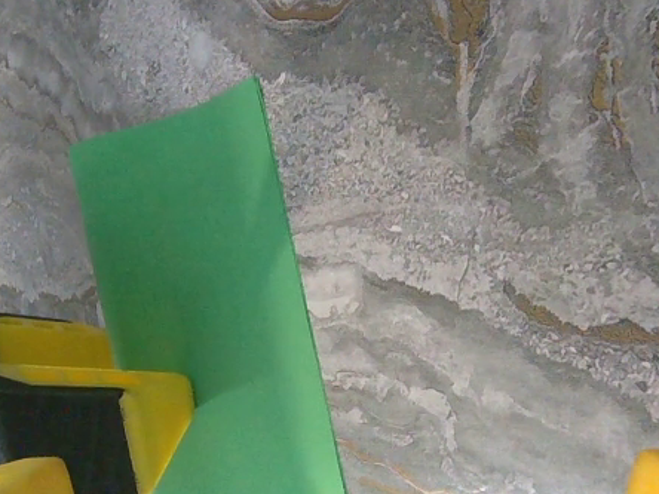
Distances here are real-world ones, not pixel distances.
distance from the spot at [211, 49] to the spot at [208, 103] is roughly 1.7 cm
In this image, the depth of the spot at [410, 398] is roughly 15.8 cm.
Seen from the camera, the spot at [337, 471] lies at a depth of 17.9 cm.
